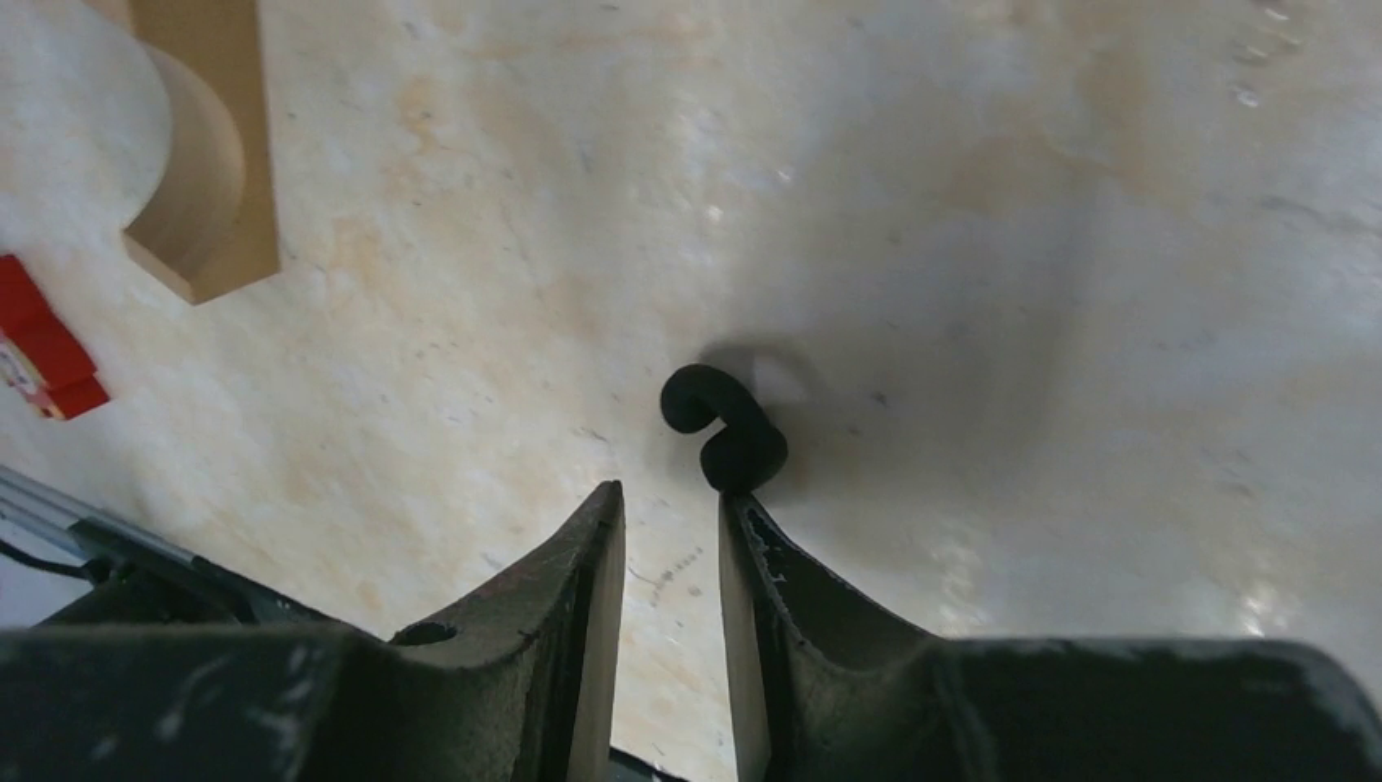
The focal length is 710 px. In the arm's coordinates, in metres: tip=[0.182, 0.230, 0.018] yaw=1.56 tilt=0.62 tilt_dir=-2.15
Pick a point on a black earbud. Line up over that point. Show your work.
Black earbud: at (703, 395)
Going straight down, the gripper lands at: (689, 475)
Error right in the image ≈ 0.006 m
Error up in the image ≈ 0.025 m
Image right, in the arm's axes = (cos(yaw), sin(yaw)) = (cos(1.56), sin(1.56)) = (0.011, 1.000)
Image up, in the arm's axes = (-sin(yaw), cos(yaw)) = (-1.000, 0.011)
Move = error right * image right + error up * image up = 0.006 * (0.011, 1.000) + 0.025 * (-1.000, 0.011) = (-0.025, 0.006) m
Goal = tip + move = (0.182, 0.230) + (-0.025, 0.006) = (0.157, 0.236) m
Length of the move = sqrt((-0.025)^2 + 0.006^2) = 0.026 m
Lined up before moving (within 0.02 m)? 0.026 >= 0.02, so no
